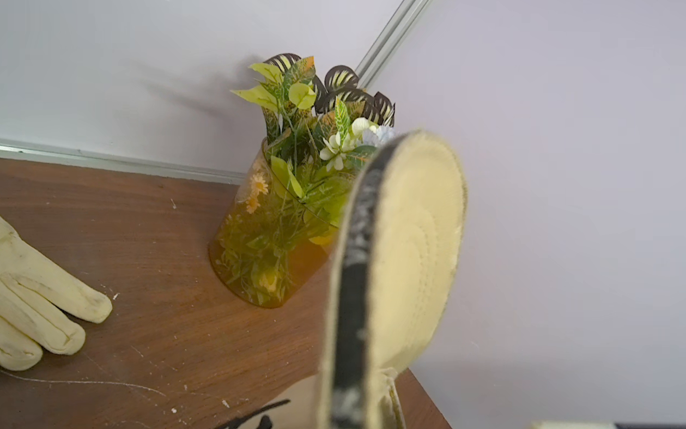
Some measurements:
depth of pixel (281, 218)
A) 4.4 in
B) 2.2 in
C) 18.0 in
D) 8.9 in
C) 18.0 in
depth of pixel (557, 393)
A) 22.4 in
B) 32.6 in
A) 22.4 in
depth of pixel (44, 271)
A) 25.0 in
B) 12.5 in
B) 12.5 in
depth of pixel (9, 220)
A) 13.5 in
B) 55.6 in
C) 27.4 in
A) 13.5 in
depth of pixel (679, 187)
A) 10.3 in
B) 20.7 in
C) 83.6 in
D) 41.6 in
B) 20.7 in
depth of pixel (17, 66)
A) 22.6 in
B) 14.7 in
B) 14.7 in
